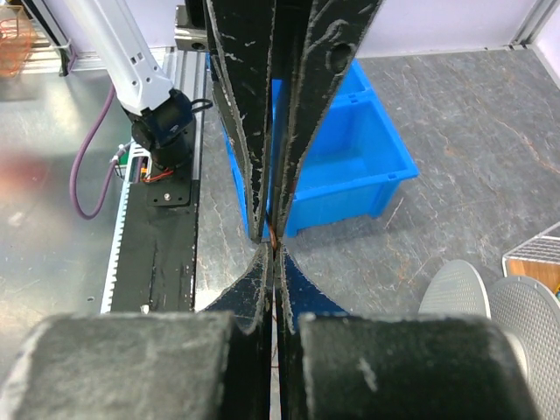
Along the camera's viewing axis, the spot at pixel (534, 212) is 53.9 cm out.
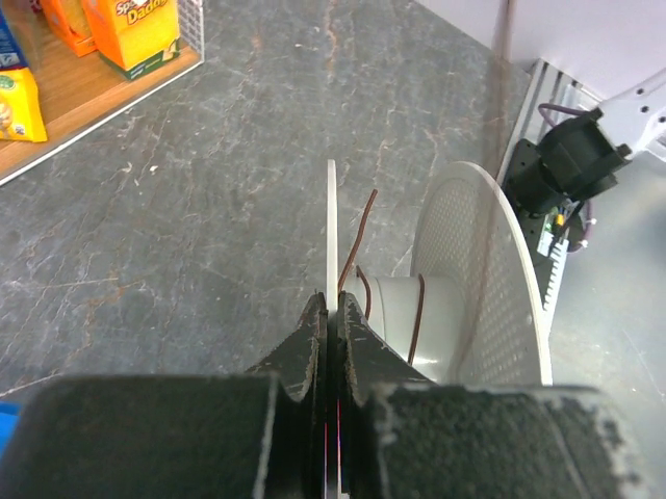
Along the camera's viewing axis, the spot at pixel (270, 154) is 47.2 cm out.
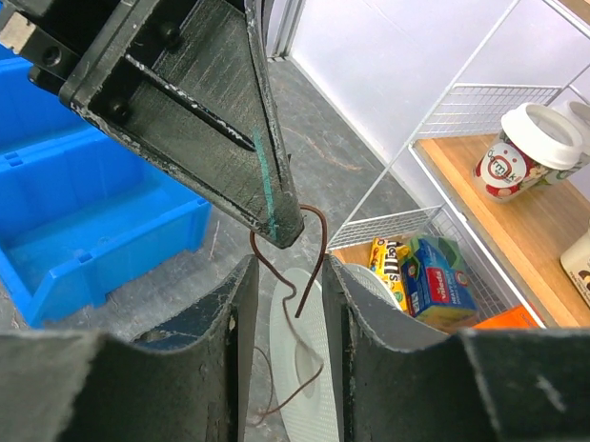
Along the camera's viewing axis, the spot at pixel (486, 250) is 34.0 cm out.
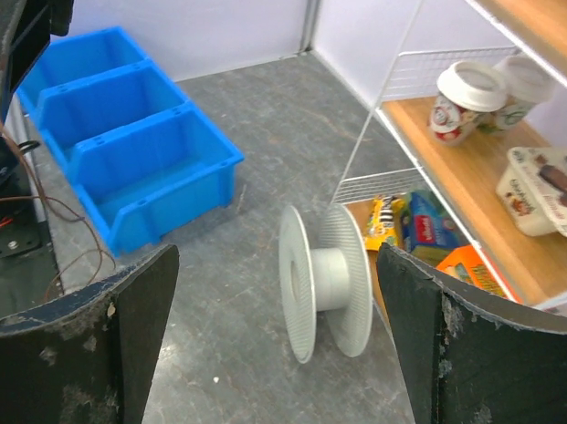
Along the camera's viewing axis, the spot at pixel (496, 238) is 35.4 cm out.
